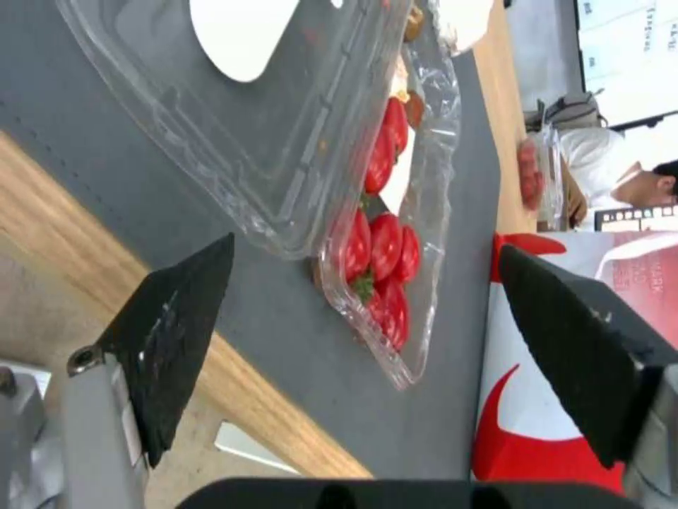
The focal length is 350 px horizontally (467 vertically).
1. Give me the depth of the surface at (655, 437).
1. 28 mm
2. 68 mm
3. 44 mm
2. 68 mm
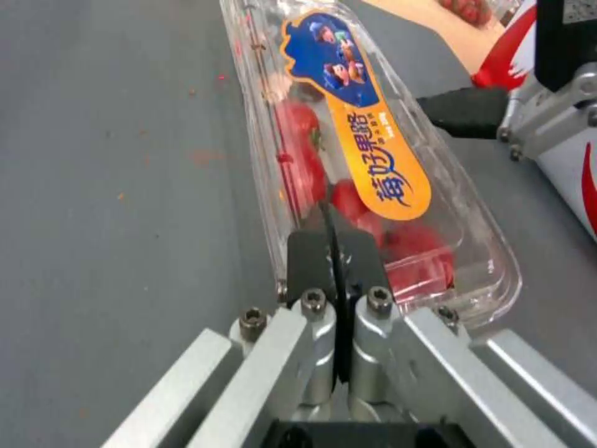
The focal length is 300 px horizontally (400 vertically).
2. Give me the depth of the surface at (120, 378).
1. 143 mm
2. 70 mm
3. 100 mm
3. 100 mm
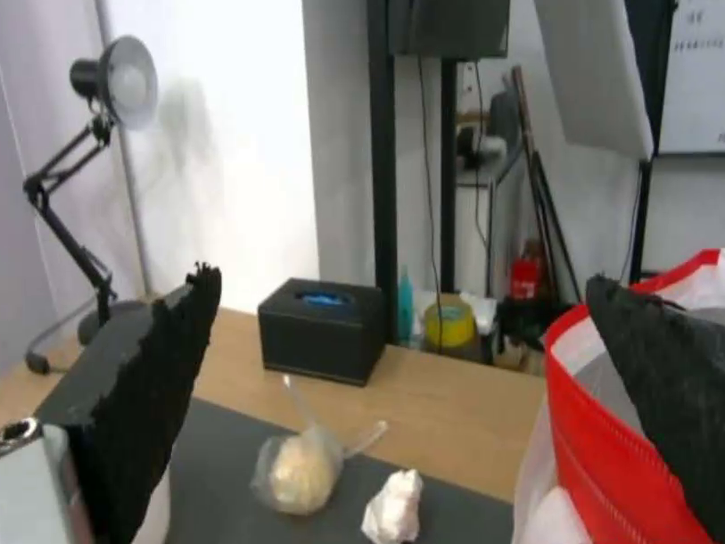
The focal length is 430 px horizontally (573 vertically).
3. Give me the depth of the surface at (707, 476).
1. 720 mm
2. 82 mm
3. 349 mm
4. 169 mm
2. 82 mm
